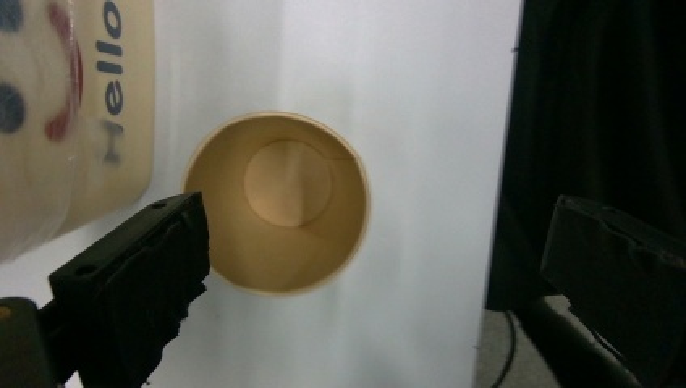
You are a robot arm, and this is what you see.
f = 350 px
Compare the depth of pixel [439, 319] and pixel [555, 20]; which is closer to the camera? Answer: Pixel [555, 20].
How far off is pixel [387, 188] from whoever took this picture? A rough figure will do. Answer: 221 millimetres.
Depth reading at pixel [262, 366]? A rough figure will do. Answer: 232 millimetres.
